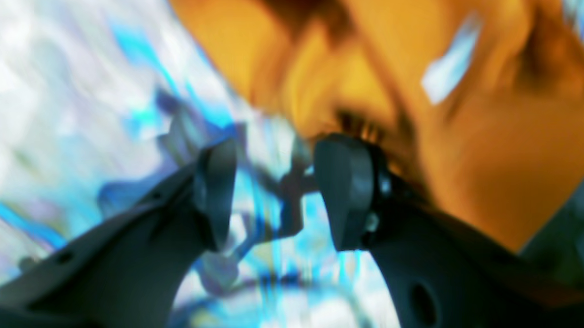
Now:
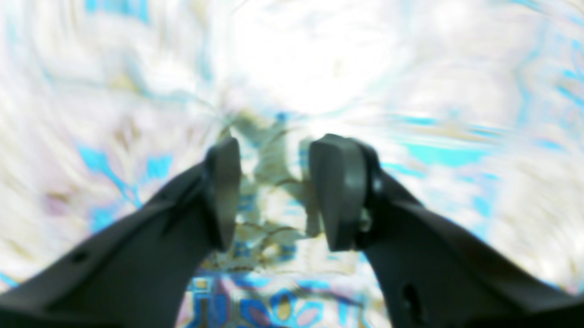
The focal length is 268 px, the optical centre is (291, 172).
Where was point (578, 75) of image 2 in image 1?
hidden
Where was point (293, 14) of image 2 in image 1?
out of view
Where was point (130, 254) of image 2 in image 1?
on the gripper
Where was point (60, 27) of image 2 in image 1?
out of view
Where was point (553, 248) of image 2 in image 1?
out of view
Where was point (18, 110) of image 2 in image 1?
out of view
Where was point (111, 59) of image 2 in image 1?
out of view
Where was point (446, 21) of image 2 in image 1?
hidden
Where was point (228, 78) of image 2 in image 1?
out of view
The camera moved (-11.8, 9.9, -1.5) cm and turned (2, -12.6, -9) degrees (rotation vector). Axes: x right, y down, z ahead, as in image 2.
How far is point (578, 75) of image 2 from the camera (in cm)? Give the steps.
In image 1: hidden, so can't triangulate
Depth ≈ 16.0 cm
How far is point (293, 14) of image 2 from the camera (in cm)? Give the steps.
In image 1: out of view, so can't triangulate
Depth ≈ 13.1 cm
